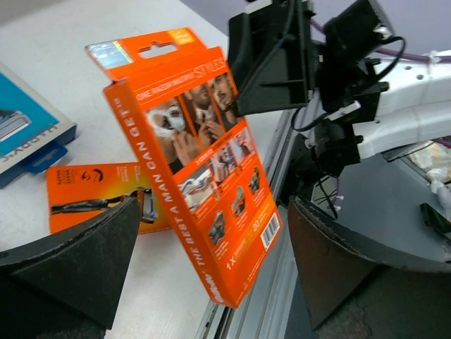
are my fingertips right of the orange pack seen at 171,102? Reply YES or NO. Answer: YES
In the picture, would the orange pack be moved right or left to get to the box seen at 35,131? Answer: Left
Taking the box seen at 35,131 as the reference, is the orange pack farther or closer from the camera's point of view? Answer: Closer
